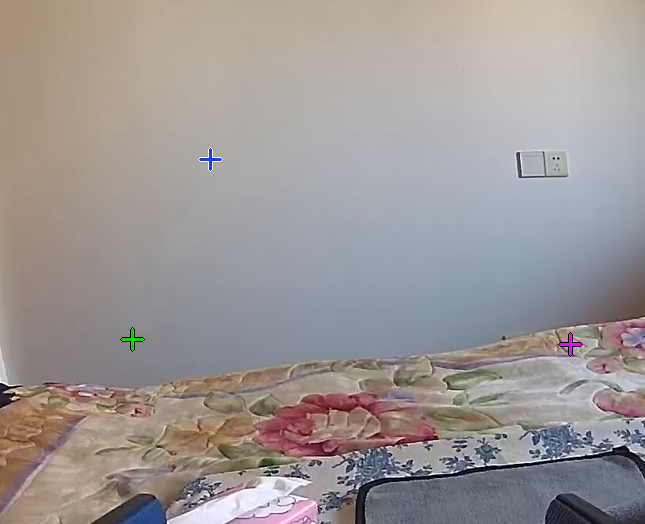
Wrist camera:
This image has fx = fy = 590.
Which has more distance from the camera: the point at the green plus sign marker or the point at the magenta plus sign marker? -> The point at the green plus sign marker, it's more distant.
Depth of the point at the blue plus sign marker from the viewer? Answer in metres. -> 1.86 m or so.
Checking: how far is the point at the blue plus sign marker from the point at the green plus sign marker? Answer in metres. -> Looks like 0.65 m.
